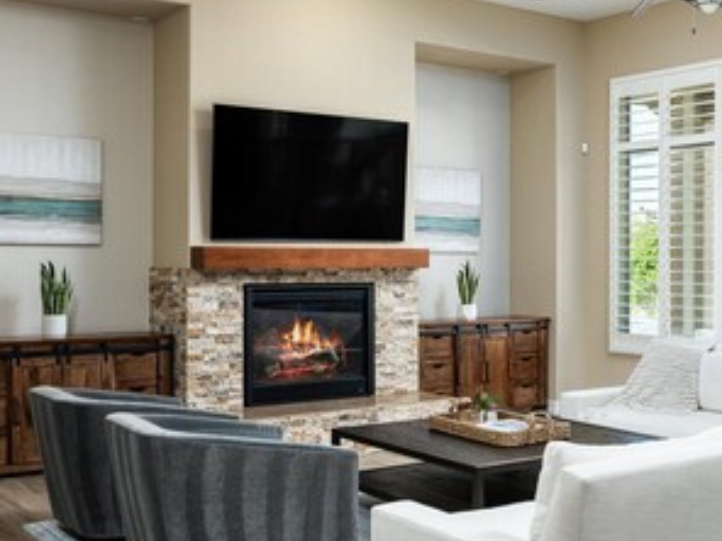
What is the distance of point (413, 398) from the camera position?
754 cm

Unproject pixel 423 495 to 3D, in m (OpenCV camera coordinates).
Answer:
(0.31, 1.11, 4.97)

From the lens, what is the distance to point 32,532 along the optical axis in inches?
203

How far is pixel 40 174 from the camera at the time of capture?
23.2ft

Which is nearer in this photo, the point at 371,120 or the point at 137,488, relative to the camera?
the point at 137,488

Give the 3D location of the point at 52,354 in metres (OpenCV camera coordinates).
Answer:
(-1.91, 0.52, 6.52)

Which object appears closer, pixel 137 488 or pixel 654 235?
pixel 137 488

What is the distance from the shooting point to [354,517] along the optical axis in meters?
4.16

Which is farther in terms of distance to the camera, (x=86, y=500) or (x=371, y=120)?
(x=371, y=120)

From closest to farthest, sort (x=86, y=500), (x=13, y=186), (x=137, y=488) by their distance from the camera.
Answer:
(x=137, y=488), (x=86, y=500), (x=13, y=186)

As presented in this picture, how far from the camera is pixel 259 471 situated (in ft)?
12.6

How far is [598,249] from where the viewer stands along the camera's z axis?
8.84 meters

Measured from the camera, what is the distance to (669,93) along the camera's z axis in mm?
8159

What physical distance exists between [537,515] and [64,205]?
4994 millimetres

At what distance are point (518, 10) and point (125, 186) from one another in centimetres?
362

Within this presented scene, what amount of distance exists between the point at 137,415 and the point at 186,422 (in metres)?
0.21

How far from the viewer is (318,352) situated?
24.8 feet

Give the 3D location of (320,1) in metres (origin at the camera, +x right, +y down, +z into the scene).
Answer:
(-0.29, -2.00, 7.50)

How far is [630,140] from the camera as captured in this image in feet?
28.0

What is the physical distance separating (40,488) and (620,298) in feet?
16.1

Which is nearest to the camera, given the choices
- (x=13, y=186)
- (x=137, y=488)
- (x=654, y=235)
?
(x=137, y=488)

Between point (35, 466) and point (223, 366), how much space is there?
1322 mm

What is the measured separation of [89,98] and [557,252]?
409 centimetres
